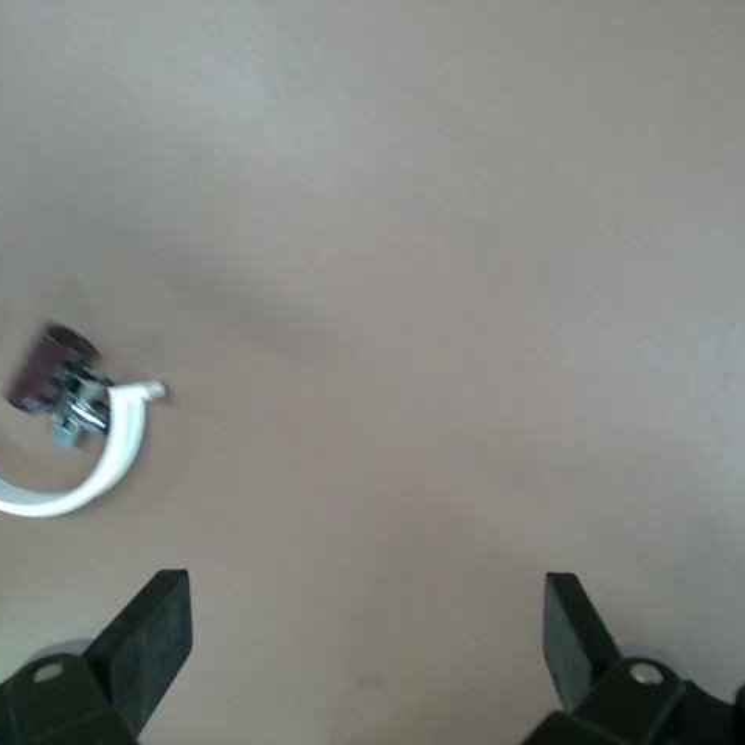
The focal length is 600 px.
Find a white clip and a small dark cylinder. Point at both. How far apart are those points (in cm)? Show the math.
White clip: pixel (33, 503), depth ≈ 44.1 cm
Small dark cylinder: pixel (51, 371), depth ≈ 41.5 cm
Offset in the image plane ≈ 10.2 cm
Depth offset = 44.1 − 41.5 = 2.6 cm
Distance = √(offset in the image plane² + depth offset²) = √(10.2² + 2.6²) = 10.5 cm
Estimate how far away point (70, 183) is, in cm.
41.7
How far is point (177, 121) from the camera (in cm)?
40.4
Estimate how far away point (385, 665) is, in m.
0.457
